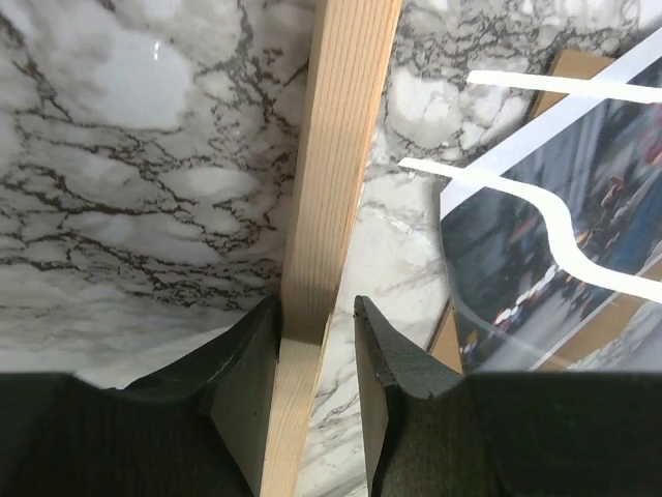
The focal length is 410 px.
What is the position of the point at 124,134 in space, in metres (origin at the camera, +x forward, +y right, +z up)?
(0.093, -0.049, 0.028)

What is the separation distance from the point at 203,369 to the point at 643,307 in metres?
0.64

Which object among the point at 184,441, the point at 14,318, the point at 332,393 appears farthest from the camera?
the point at 332,393

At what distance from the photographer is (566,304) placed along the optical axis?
333 millimetres

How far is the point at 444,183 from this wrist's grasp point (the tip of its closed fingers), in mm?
72

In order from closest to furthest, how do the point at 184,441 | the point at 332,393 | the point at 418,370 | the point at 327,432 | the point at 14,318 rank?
the point at 184,441
the point at 418,370
the point at 14,318
the point at 332,393
the point at 327,432

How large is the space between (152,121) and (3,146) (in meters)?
0.03

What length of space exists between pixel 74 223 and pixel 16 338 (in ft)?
0.12

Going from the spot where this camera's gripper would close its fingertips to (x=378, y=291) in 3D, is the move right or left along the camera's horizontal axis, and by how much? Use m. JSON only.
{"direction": "right", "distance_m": 0.026}

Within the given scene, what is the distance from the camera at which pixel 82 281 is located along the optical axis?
107 millimetres

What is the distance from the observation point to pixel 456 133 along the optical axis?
153 millimetres

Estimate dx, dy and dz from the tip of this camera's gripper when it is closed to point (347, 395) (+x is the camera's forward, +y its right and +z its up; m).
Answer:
(0.073, 0.014, -0.059)

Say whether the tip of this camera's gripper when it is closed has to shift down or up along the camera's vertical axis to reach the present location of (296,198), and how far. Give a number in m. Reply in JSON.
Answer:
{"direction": "up", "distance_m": 0.035}

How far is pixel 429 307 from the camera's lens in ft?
0.71

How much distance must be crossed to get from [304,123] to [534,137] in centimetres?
11.6

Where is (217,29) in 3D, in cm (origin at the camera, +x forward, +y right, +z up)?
(9.2, -2.7, 5.1)

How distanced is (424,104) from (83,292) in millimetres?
120

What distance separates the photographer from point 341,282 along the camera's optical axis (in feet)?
0.55

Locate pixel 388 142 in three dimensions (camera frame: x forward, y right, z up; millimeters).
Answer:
(138, 18, 38)

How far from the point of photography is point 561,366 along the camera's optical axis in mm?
444

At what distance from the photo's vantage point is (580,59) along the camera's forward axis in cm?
16.3

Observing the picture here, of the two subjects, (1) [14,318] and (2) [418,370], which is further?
(1) [14,318]

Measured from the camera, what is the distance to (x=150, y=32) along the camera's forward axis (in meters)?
0.09

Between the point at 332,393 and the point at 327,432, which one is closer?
the point at 332,393

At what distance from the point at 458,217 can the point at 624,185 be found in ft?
0.51

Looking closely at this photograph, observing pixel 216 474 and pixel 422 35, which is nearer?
pixel 216 474

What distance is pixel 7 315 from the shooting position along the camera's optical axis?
102mm
